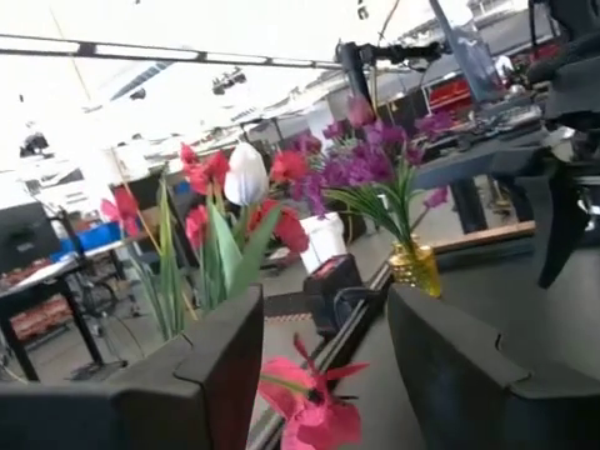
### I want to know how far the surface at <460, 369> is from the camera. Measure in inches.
2.7 in

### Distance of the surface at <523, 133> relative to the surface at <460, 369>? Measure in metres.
1.080 m

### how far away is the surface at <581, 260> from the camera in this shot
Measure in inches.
23.0 in

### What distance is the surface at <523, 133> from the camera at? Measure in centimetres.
98.8 cm

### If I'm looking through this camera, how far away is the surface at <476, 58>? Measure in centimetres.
107.5 cm

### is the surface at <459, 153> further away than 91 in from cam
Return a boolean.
false

